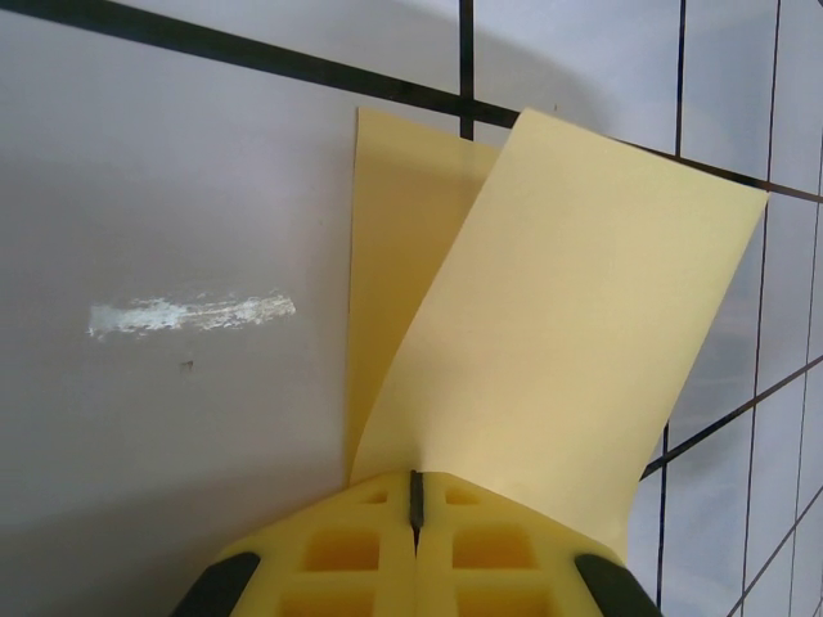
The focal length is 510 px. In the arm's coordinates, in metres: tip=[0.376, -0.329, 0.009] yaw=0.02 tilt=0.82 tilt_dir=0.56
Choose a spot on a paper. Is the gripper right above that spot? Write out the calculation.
Paper: pixel (530, 382)
Going straight down, the gripper lands at: (405, 491)
Error right in the image ≈ 0.030 m
Error up in the image ≈ 0.017 m
Image right, in the arm's axes = (cos(yaw), sin(yaw)) = (cos(0.02), sin(0.02)) = (1.000, 0.020)
Image up, in the arm's axes = (-sin(yaw), cos(yaw)) = (-0.020, 1.000)
Move = error right × image right + error up × image up = 0.030 × (1.000, 0.020) + 0.017 × (-0.020, 1.000) = (0.030, 0.018) m
New position = tip + move = (0.376, -0.329) + (0.030, 0.018) = (0.406, -0.311) m
Length of the move = √(0.030² + 0.018²) = 0.035 m
Lined up (within 0.02 m)? 0.035 ≥ 0.02, so no
